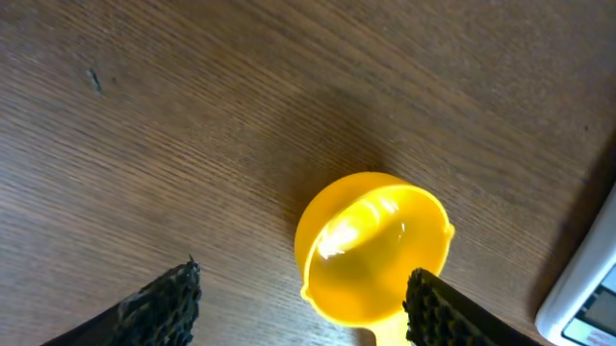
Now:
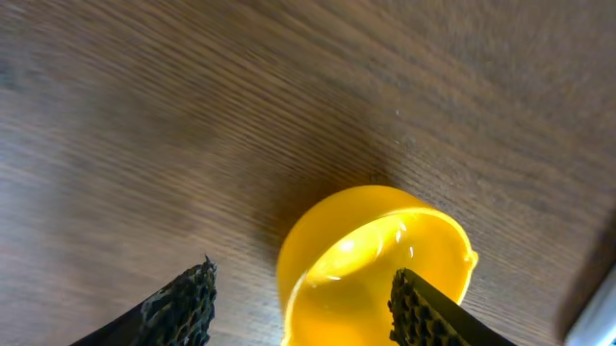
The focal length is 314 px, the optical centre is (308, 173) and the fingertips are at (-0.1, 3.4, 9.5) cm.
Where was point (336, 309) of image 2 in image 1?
[341, 278]
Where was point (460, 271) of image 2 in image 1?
[441, 243]
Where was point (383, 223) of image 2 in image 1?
[380, 203]
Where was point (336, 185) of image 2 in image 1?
[341, 174]
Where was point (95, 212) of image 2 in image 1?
[152, 189]
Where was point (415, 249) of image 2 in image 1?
[406, 225]
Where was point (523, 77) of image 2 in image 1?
[492, 91]
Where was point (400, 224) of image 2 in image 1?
[393, 203]
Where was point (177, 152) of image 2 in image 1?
[218, 143]
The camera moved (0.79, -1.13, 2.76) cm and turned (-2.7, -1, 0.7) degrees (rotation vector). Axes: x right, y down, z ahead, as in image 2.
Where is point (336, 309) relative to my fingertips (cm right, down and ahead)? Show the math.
In image 1: (341, 278)
Lens distortion: small
Without the rotation = (341, 278) rotated by (2.7, 1, -0.7) degrees = (347, 262)
Parallax in y = 262 - 309 = -47 px
Pixels from centre = 262 - 173 = 89 px
Depth = (focal length * move down - pixels from centre * move ahead) / parallax = (314 * (-1.13) - 89 * 2.76) / (-47) = (-354.82 - 245.64) / (-47) = -600.46 / (-47) = 12.8 cm
Right of the camera = (x - centre x) * depth / focal length = (336 - 308) * 12.8 / 314 = 1.1 cm
Down from the camera = (y - centre y) * depth / focal length = (309 - 173) * 12.8 / 314 = 5.5 cm
From the fingertips = (right, down, depth) - fingertips = (1.1, 5.5, 12.8) - (-0.1, 3.4, 9.5) = (1.2, 2.1, 3.3) cm
If I closed now, would that point be between the fingertips? no
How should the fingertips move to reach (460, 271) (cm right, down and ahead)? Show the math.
In image 1: (441, 243)
Lens distortion: small
Without the rotation = (441, 243) rotated by (2.7, 1, -0.7) degrees = (447, 226)
Parallax in y = 226 - 271 = -45 px
Pixels from centre = 226 - 173 = 53 px
Depth = (focal length * move down - pixels from centre * move ahead) / parallax = (314 * (-1.13) - 53 * 2.76) / (-45) = (-354.82 - 146.28) / (-45) = -501.1 / (-45) = 11.1 cm
Right of the camera = (x - centre x) * depth / focal length = (460 - 308) * 11.1 / 314 = 5.4 cm
Down from the camera = (y - centre y) * depth / focal length = (271 - 173) * 11.1 / 314 = 3.5 cm
From the fingertips = (right, down, depth) - fingertips = (5.4, 3.5, 11.1) - (-0.1, 3.4, 9.5) = (5.5, 0.1, 1.6) cm
If I closed now, would that point be between the fingertips? no
